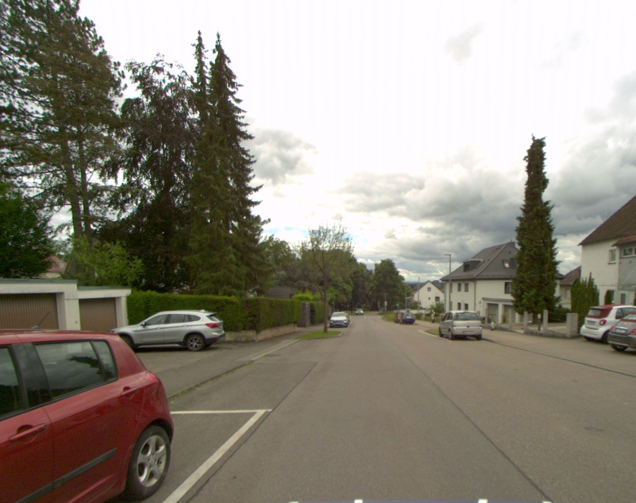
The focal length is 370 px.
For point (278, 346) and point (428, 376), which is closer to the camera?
point (428, 376)

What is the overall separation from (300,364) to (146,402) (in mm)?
8586

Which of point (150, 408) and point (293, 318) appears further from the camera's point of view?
point (293, 318)

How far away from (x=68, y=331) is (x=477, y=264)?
46.2m

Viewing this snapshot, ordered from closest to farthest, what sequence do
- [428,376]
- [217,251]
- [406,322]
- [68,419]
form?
[68,419] → [428,376] → [217,251] → [406,322]

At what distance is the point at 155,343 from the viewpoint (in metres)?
14.7

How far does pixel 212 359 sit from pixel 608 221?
99.0 feet

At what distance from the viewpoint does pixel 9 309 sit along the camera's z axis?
40.3 ft

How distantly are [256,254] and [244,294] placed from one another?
4.38m

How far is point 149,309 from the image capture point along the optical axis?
703 inches

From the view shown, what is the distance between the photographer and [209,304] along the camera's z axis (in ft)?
60.1

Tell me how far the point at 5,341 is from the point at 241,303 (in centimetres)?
1020

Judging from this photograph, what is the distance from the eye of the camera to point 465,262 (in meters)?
51.7

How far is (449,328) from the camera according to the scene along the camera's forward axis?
18.8m

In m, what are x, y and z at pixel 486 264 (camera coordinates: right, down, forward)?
(21.75, 1.63, 45.52)

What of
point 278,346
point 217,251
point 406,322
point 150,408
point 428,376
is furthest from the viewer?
point 406,322

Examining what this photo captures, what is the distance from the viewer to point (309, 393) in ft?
23.9

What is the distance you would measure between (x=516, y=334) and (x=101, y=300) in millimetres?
21203

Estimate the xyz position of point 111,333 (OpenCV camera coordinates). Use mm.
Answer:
(-7831, 3236, 14795)

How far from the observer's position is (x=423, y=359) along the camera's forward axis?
1173 cm

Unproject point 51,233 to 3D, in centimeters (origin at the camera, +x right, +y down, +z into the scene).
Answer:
(-1301, -66, 2027)

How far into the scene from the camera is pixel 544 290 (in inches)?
893
